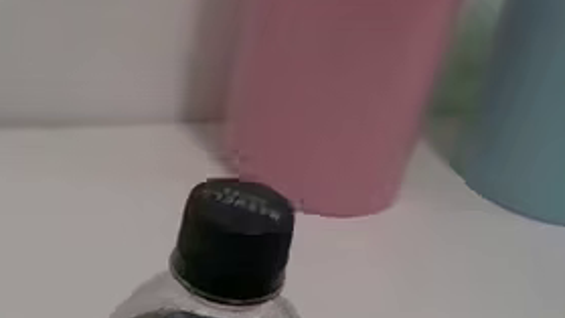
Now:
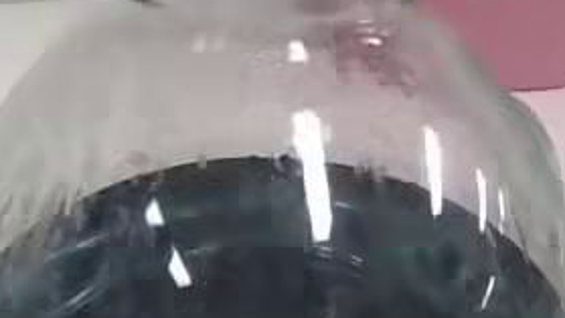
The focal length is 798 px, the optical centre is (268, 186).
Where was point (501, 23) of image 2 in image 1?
[323, 172]
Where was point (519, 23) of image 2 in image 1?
[335, 172]
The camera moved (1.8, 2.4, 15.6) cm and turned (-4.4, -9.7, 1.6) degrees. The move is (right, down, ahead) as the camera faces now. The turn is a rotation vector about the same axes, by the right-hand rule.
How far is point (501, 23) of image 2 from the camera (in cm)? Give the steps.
In image 1: (323, 172)
Lens distortion: small
Corrected for the turn = (323, 172) rotated by (4.4, 9.7, -1.6) degrees = (461, 106)
Shift in y = 106 - 23 = 83 px
Pixels from centre = 106 - 186 = -80 px
Depth = (focal length * move down - pixels from centre * move ahead) / shift = (798 * 2.4 - (-80) * 15.6) / 83 = (1915.2 - (-1248)) / 83 = 3163.2 / 83 = 38.1 cm
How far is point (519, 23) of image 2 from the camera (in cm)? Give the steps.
In image 1: (335, 172)
Lens distortion: small
Corrected for the turn = (335, 172) rotated by (4.4, 9.7, -1.6) degrees = (474, 105)
Shift in y = 105 - 23 = 82 px
Pixels from centre = 105 - 186 = -81 px
Depth = (focal length * move down - pixels from centre * move ahead) / shift = (798 * 2.4 - (-81) * 15.6) / 82 = (1915.2 - (-1263.6)) / 82 = 3178.8 / 82 = 38.8 cm
